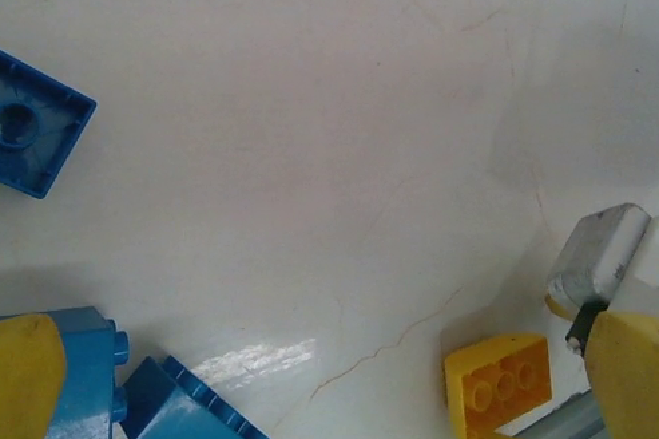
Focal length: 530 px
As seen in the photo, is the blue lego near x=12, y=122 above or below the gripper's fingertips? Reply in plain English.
In the photo, the blue lego near x=12, y=122 is above the gripper's fingertips.

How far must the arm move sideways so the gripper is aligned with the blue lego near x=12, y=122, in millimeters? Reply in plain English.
In the left-right direction, the blue lego near x=12, y=122 is displaced from the claw by 86 mm to the left.

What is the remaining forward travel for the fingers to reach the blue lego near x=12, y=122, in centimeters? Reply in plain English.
Projected onto the approach axis, the distance from the fingertips to the blue lego near x=12, y=122 comes to 6.4 cm.

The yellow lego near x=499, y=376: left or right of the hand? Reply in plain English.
The lateral correction needed for the yellow lego near x=499, y=376 is to the right.

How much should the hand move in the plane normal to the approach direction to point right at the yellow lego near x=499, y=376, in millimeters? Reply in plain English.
The in-plane displacement from the gripper axis to the yellow lego near x=499, y=376 amounts to 84 mm to the right and 130 mm down.

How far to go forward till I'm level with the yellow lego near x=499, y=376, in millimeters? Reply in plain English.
The fingertips would draw even with the yellow lego near x=499, y=376 after a forward move of 104 mm.

